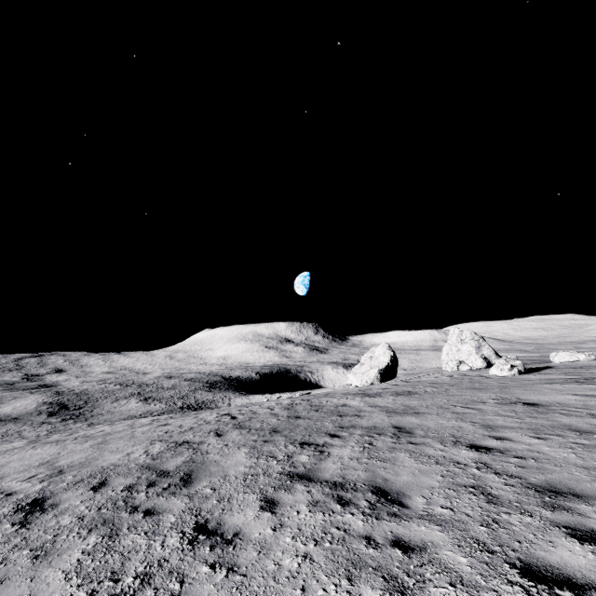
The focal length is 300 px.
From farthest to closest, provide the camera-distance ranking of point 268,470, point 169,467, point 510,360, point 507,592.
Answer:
point 510,360, point 169,467, point 268,470, point 507,592

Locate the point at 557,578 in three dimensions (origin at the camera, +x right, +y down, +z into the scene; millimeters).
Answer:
(2517, 2725, 2893)

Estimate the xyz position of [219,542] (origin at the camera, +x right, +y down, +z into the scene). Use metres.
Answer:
(-1.07, 3.32, 4.05)

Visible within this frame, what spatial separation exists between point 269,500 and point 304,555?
163cm

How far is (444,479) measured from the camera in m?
5.23

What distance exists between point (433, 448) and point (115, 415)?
71814 mm

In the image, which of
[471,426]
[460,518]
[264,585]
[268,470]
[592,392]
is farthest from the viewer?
[592,392]

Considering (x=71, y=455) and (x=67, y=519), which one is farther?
(x=71, y=455)

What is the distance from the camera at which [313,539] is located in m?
3.91

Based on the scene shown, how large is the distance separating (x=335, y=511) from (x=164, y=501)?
3175 mm

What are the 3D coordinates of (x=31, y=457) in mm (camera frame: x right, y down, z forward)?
(-9261, 5544, 10344)

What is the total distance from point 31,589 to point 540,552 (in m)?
5.82

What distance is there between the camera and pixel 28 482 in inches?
284

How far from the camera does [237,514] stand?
15.6ft

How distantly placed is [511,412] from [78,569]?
11.5 meters

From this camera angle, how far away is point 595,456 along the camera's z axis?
564 cm

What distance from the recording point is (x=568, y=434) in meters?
7.04

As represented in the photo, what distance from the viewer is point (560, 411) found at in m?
9.37

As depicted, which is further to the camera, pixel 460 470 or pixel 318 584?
pixel 460 470

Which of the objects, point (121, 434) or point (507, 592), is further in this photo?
point (121, 434)

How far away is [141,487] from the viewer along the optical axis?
20.3 feet

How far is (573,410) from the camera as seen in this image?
30.6 feet

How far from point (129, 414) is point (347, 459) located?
230ft
